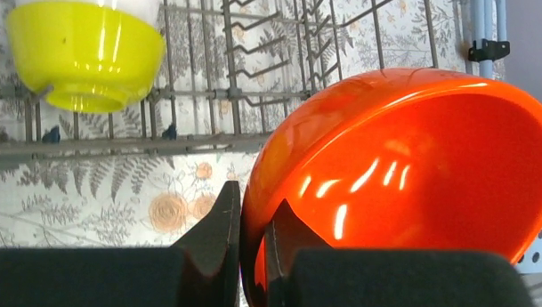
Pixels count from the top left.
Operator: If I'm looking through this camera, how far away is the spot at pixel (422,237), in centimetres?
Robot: 16.9 cm
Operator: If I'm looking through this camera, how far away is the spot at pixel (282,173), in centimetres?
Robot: 9.9 cm
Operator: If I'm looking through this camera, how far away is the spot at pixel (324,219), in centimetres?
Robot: 16.6 cm
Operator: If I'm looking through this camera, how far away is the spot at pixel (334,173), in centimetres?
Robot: 16.1 cm
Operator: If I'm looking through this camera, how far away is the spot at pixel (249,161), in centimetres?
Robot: 44.3 cm
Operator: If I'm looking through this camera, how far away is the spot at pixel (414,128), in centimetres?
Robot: 15.5 cm
